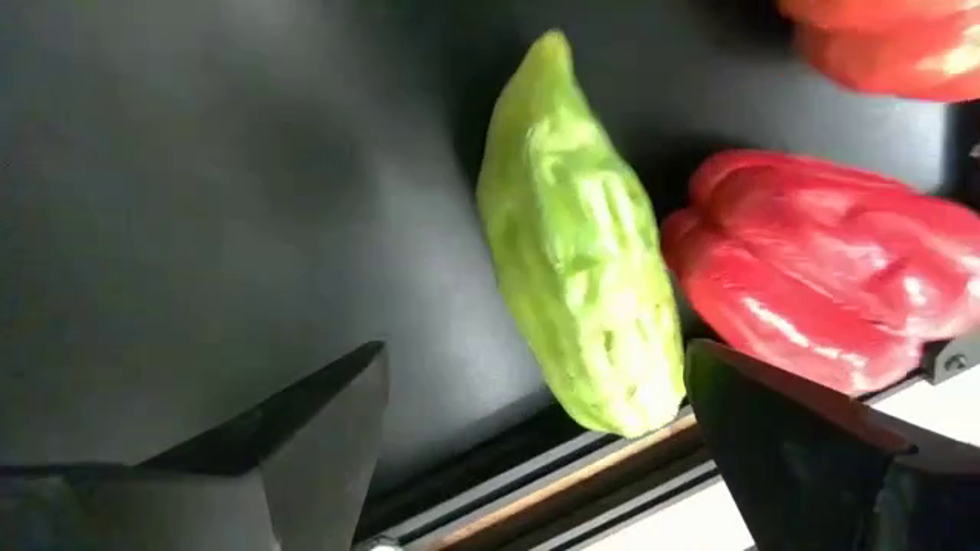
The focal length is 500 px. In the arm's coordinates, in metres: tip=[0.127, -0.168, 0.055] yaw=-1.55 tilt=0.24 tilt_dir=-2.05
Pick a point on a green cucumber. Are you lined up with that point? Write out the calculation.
Green cucumber: at (582, 291)
Where the gripper would land: (511, 290)
Gap right in the picture ≈ 0.015 m
Gap up in the picture ≈ 0.004 m
Picture right, in the arm's axes = (cos(yaw), sin(yaw)) = (cos(-1.55), sin(-1.55)) = (0.021, -1.000)
Picture up, in the arm's axes = (-sin(yaw), cos(yaw)) = (1.000, 0.021)
Move = gap right × picture right + gap up × picture up = 0.015 × (0.021, -1.000) + 0.004 × (1.000, 0.021) = (0.004, -0.015) m
Target = tip + move = (0.127, -0.168) + (0.004, -0.015) = (0.131, -0.183) m
Length of the move = √(0.004² + (-0.015)²) = 0.016 m
Lined up (within 0.02 m)? 0.016 < 0.02, so yes
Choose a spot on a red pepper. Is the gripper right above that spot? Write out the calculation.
Red pepper: at (829, 299)
Where the gripper would land: (511, 290)
Gap right in the picture ≈ 0.089 m
Gap up in the picture ≈ -0.004 m
Picture right, in the arm's axes = (cos(yaw), sin(yaw)) = (cos(-1.55), sin(-1.55)) = (0.021, -1.000)
Picture up, in the arm's axes = (-sin(yaw), cos(yaw)) = (1.000, 0.021)
Move = gap right × picture right + gap up × picture up = 0.089 × (0.021, -1.000) + (-0.004) × (1.000, 0.021) = (-0.002, -0.089) m
Target = tip + move = (0.127, -0.168) + (-0.002, -0.089) = (0.125, -0.257) m
Length of the move = √((-0.002)² + (-0.089)²) = 0.089 m
Lined up (within 0.02 m)? 0.089 ≥ 0.02, so no
